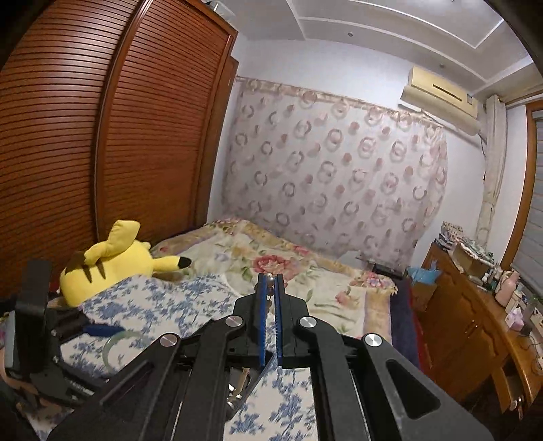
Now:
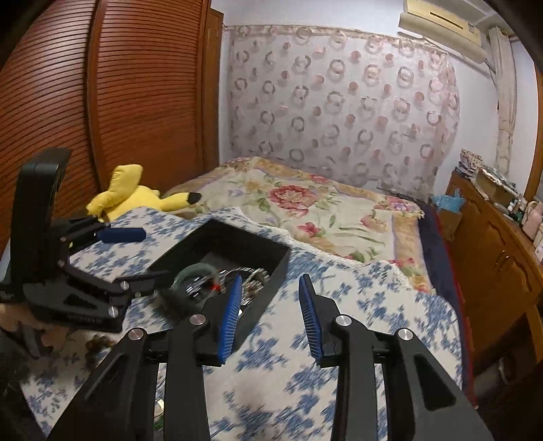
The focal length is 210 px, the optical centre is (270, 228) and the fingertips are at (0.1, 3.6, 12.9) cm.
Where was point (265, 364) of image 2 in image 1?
[250, 430]
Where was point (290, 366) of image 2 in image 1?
[267, 432]
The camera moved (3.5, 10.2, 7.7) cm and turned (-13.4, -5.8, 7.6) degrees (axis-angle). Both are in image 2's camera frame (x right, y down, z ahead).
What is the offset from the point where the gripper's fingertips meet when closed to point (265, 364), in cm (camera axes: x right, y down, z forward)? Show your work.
Match in image 1: (250, 430)
Lens distortion: too large to triangulate
Depth by eye ≈ 18.6 cm
Right of the camera ≈ -0.5 cm
Down from the camera ≈ 14.2 cm
Offset = (right, down, depth) - fingertips = (-0.5, 14.2, 18.6) - (0.1, 3.6, 12.9) = (-0.6, 10.6, 5.7) cm
Between the fingers? no
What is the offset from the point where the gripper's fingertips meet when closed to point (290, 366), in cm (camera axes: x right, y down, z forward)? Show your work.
Match in image 1: (267, 432)
Lens distortion: too large to triangulate
Depth by eye ≈ 18.4 cm
Right of the camera ≈ 2.1 cm
Down from the camera ≈ 14.4 cm
Offset = (right, down, depth) - fingertips = (2.1, 14.4, 18.4) - (0.1, 3.6, 12.9) = (2.0, 10.8, 5.5) cm
Between the fingers? no
